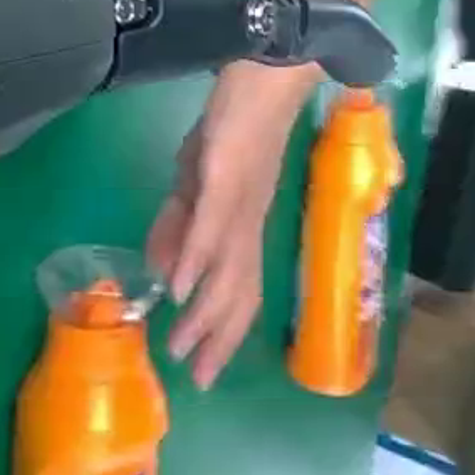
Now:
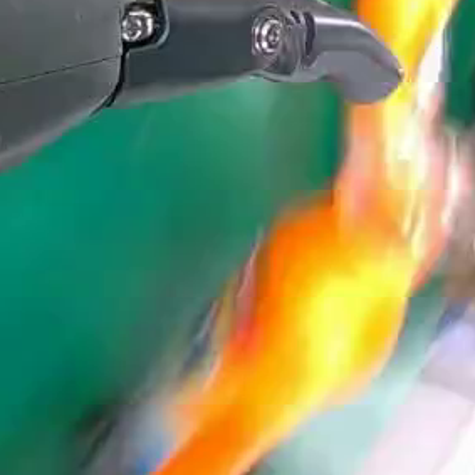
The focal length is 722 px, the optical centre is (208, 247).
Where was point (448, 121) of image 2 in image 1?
[388, 260]
